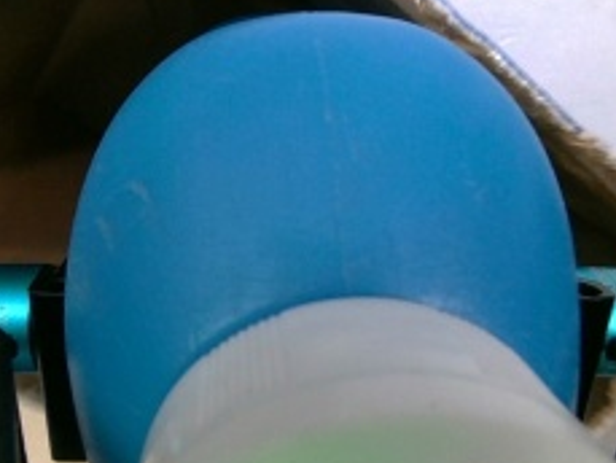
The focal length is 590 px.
Q1. If you measured straight from the spot at (x=55, y=224) to the spot at (x=603, y=189) with a ruler, what would you get?
A1. 13.2cm.

Q2. For this image, determine the depth of the spot at (x=55, y=224).
A2. 15.8cm.

Q3. Which object lies further away from the lens, the spot at (x=603, y=189) or the spot at (x=95, y=49)?
A3. The spot at (x=95, y=49).

Q4. Give me the depth of the spot at (x=256, y=154).
A4. 8.0cm.

Q5. I'm wondering how far the spot at (x=256, y=154) is from the spot at (x=133, y=68).
A5. 17.7cm.

Q6. What is the depth value of the spot at (x=533, y=25)?
A6. 25.8cm.

Q7. How distant is the spot at (x=95, y=49) from the spot at (x=281, y=259)?
A7. 19.0cm.

Q8. Which object, the spot at (x=281, y=259) or the spot at (x=133, y=68), has more distance to the camera?
A8. The spot at (x=133, y=68).

